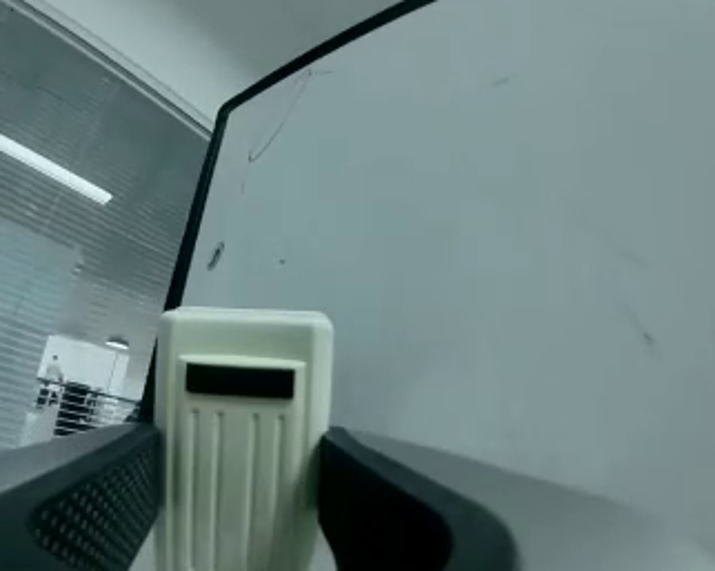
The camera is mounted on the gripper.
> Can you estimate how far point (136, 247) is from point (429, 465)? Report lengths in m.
around 1.010 m
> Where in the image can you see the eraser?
(245, 469)
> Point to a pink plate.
not visible
